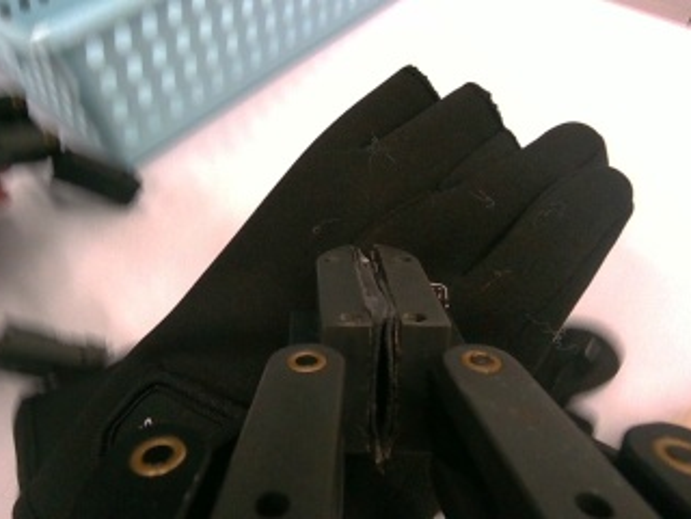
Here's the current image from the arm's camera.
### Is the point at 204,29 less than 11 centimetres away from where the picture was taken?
Nope.

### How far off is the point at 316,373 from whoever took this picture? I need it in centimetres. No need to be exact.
7

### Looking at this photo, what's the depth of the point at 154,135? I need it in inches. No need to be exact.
10

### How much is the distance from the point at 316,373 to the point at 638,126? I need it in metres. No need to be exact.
0.28

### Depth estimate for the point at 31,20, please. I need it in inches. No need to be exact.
14

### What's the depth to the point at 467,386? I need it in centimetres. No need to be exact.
7

